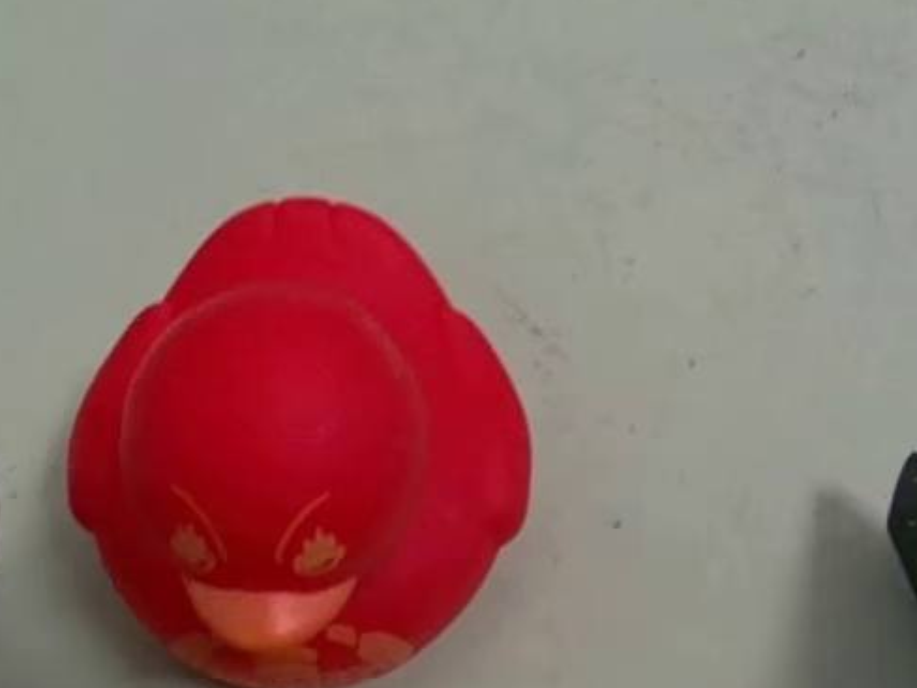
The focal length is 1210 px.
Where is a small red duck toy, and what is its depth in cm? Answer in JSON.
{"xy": [300, 432], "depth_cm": 9.5}
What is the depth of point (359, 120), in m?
0.163
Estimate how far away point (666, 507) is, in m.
0.136
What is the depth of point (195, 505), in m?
0.096
